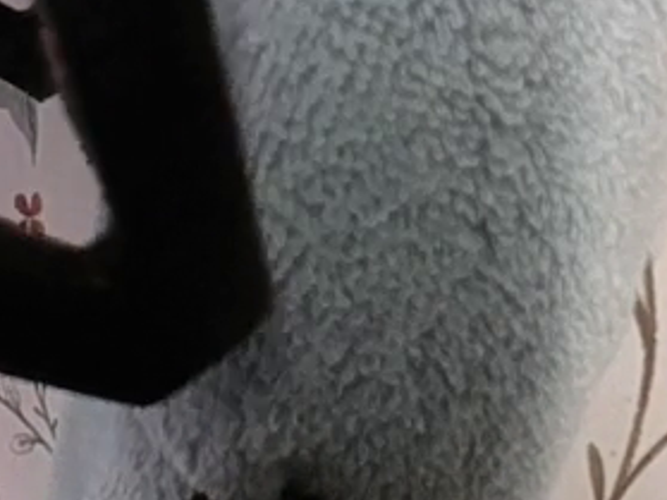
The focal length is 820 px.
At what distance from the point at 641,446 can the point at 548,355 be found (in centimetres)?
1.9

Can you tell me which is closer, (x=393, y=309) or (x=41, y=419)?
(x=393, y=309)

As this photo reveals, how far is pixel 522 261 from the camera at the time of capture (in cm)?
11.8

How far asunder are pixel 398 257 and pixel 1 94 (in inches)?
4.35

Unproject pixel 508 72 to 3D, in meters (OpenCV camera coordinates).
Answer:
(0.026, -0.025, 0.116)

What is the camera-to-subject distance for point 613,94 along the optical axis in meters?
0.110

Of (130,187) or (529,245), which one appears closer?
(130,187)

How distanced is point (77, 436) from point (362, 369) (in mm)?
74

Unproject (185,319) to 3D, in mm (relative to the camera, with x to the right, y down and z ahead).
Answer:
(-11, 5, 61)

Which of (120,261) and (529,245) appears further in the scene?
(529,245)

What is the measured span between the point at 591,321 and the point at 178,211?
0.077m

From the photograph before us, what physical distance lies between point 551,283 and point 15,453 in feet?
0.434

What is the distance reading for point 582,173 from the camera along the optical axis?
4.45 inches

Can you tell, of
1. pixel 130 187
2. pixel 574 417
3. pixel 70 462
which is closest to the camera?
pixel 130 187

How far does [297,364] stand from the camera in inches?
5.23

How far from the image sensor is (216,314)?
63mm

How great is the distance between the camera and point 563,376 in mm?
116

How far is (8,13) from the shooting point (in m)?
0.124

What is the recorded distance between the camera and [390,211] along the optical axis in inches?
4.94

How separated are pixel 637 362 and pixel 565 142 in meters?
0.033

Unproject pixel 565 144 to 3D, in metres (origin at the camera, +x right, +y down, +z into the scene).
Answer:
(0.033, -0.014, 0.114)

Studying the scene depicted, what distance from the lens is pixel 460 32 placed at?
0.119 m

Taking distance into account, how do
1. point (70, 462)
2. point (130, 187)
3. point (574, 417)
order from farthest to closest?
point (70, 462) > point (574, 417) > point (130, 187)
